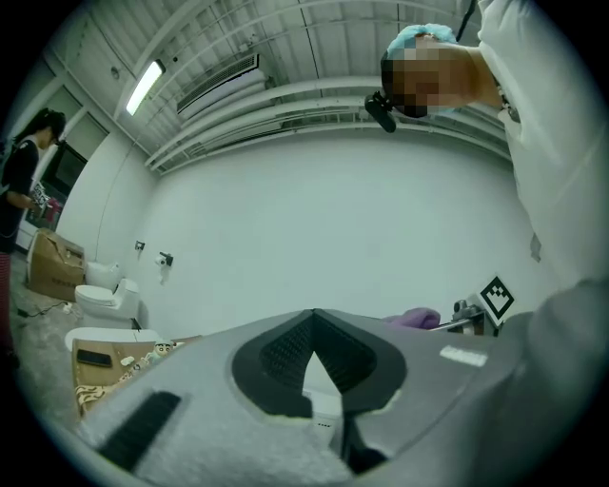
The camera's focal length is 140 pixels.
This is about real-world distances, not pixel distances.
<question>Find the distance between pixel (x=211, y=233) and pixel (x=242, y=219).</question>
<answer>33.3 centimeters.</answer>
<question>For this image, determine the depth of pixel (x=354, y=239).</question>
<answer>80.3 centimeters.</answer>
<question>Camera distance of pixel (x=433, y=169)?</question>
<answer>84.0 centimeters.</answer>
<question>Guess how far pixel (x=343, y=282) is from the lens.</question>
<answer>73.4 centimeters.</answer>
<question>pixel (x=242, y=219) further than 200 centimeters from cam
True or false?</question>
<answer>False.</answer>
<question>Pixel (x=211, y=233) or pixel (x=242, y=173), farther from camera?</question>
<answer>Pixel (x=242, y=173).</answer>
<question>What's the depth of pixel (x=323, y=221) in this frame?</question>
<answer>89.1 centimeters.</answer>
